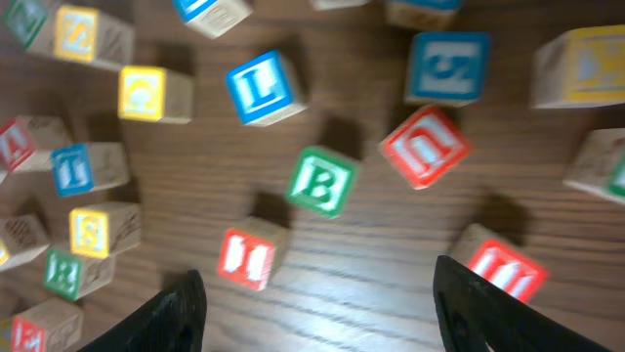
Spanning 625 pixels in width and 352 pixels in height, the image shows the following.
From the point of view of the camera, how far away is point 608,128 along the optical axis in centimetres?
15.8

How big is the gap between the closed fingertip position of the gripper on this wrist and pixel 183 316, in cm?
3.5

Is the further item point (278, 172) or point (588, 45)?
point (278, 172)

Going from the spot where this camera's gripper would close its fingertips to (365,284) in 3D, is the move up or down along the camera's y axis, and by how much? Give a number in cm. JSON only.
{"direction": "down", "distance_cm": 3.3}

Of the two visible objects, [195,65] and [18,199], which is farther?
[18,199]

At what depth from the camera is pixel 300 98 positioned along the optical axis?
18.5 cm

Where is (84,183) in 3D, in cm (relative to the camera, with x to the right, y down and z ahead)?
(-14.5, 0.6, 20.3)

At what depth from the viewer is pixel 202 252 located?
0.728ft

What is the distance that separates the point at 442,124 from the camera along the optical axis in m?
0.15

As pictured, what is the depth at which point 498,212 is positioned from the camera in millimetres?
174

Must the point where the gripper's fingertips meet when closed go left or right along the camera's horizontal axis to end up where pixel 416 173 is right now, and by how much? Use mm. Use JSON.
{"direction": "right", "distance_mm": 52}

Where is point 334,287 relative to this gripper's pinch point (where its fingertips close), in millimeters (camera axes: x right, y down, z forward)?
(16, 37, 106)

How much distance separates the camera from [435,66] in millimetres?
147

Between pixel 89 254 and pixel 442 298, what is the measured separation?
22.0 centimetres

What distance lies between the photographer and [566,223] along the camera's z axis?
166 mm

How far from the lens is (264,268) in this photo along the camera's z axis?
17.8 cm

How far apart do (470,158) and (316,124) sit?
89mm

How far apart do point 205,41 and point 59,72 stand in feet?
0.41

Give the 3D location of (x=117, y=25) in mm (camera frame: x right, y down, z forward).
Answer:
(-125, -96, 204)

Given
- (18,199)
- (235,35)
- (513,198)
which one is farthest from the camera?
(18,199)

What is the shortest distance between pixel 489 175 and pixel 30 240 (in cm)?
32.7

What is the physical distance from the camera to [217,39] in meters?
0.20

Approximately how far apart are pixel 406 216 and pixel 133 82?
18.0 cm

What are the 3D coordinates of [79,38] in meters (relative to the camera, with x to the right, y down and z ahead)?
(-0.141, -0.083, 0.193)

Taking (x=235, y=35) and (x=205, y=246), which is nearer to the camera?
(x=235, y=35)

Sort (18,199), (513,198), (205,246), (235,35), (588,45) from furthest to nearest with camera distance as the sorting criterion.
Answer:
1. (18,199)
2. (205,246)
3. (235,35)
4. (513,198)
5. (588,45)

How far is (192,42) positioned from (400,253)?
18.9 cm
